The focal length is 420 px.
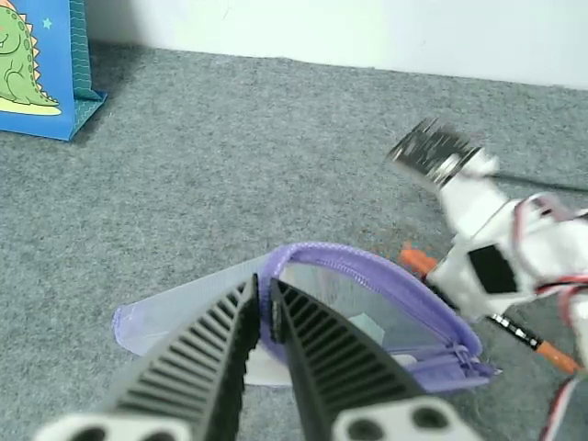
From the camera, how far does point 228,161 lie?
0.319m

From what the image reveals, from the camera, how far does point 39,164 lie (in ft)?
1.010

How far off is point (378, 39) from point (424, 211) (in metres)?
0.149

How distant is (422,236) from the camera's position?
31.6 cm

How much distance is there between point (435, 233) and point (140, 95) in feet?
0.826

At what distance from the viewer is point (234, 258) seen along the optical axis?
0.297 m

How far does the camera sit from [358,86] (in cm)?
34.5

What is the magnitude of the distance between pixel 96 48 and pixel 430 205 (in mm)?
294

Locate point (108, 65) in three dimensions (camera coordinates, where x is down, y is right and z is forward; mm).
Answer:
(-121, -140, 335)

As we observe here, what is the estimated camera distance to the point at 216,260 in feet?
0.966

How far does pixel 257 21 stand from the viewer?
344mm

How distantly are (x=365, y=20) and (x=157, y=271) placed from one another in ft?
0.837

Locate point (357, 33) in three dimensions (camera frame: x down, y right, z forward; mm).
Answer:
(-152, 61, 347)

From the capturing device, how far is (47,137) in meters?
0.311

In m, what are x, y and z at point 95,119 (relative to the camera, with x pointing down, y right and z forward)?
(-0.074, -0.144, 0.320)

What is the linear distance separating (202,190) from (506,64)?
10.94 inches

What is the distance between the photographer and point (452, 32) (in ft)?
1.132

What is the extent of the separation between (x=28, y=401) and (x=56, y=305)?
0.058 meters
